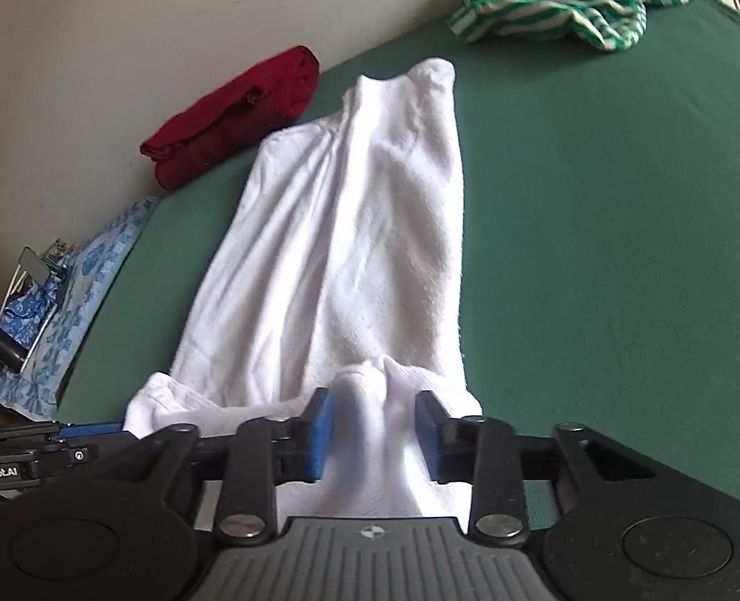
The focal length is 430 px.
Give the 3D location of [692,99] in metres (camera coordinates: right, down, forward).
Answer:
(0.211, -0.130, 0.204)

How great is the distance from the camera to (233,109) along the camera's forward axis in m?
0.500

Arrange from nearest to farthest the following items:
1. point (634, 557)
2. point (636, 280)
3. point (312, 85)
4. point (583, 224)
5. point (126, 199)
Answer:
point (634, 557) < point (636, 280) < point (583, 224) < point (312, 85) < point (126, 199)

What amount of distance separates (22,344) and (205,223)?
25.89 inches

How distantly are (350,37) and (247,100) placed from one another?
0.628ft

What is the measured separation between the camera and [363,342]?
22.3 cm

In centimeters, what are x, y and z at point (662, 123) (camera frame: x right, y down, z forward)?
(18.1, -10.9, 20.8)

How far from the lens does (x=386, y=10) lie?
1.665 feet

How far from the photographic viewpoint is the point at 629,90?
23.9cm

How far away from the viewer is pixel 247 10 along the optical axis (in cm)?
51.5

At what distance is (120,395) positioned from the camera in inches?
13.58

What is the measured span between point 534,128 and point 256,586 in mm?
297

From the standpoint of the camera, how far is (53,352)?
57.6 centimetres

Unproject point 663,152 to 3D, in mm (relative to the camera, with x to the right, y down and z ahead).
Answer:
(168, -84, 198)

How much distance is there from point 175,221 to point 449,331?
44.5 cm

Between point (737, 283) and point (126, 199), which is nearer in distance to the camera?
point (737, 283)

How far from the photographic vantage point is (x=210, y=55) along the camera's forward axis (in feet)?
1.881

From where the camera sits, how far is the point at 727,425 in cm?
11.5

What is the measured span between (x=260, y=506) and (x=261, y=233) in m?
0.305

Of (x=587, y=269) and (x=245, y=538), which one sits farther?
(x=587, y=269)

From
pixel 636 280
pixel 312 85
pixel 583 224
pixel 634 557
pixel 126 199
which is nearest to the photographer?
pixel 634 557

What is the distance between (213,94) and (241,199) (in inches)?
10.27

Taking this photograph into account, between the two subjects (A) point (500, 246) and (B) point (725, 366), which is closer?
(B) point (725, 366)
